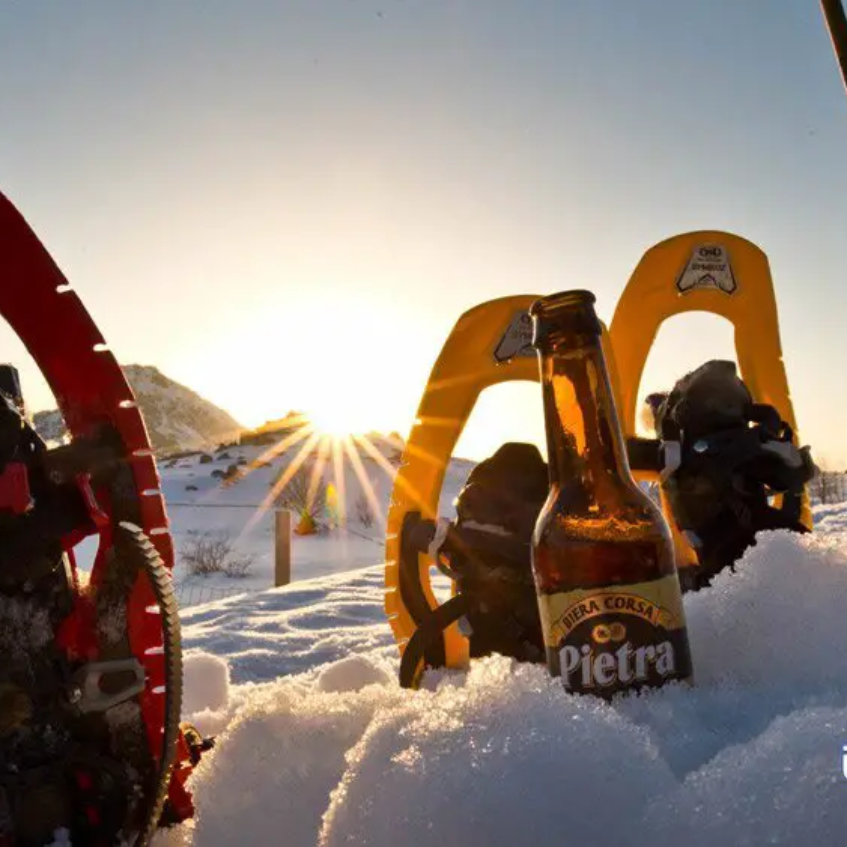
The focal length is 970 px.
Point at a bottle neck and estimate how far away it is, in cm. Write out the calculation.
Pixel: (582, 428)
Edges: (569, 346), (596, 510)
Apparent span = sqrt((596 - 569)**2 + (510 - 346)**2) = 166 px
Physical span ~ 8.8 cm
Distance from the camera = focal length * physical span / apparent span = 970 * 8.8 / 166 = 51.4 cm
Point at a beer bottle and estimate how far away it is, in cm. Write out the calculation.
Pixel: (598, 525)
Edges: (558, 294), (625, 688)
Apparent span = sqrt((625 - 558)**2 + (688 - 294)**2) = 400 px
Physical span ~ 19.4 cm
Distance from the camera = focal length * physical span / apparent span = 970 * 19.4 / 400 = 47.0 cm
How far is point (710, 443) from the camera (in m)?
0.623
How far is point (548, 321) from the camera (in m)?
0.496
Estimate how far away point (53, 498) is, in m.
0.469
